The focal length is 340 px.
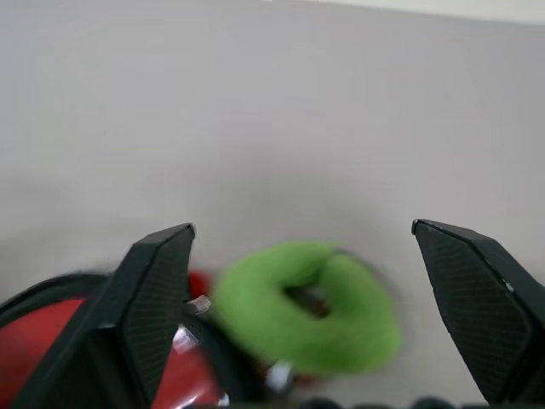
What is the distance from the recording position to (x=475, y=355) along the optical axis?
74mm

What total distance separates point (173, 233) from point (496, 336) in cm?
7.7

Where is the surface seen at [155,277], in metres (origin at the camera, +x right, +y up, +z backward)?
(-0.024, -0.016, -0.072)

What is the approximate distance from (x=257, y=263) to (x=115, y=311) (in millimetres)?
90

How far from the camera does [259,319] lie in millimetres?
134

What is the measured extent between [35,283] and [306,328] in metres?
0.15

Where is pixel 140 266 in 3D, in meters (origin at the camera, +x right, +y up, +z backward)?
(-0.027, -0.013, -0.070)

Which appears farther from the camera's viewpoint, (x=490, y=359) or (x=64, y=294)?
(x=64, y=294)

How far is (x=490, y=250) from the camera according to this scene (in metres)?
0.07

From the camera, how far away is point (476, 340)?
7.4 centimetres

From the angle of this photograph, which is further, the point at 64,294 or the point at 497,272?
the point at 64,294

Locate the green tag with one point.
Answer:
(308, 308)

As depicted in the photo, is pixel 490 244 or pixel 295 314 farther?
pixel 295 314

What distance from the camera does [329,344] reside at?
125mm

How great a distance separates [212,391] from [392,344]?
0.07m

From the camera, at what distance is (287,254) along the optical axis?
5.87 inches

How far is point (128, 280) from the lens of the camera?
0.218 ft

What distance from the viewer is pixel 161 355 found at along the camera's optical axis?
0.07 metres
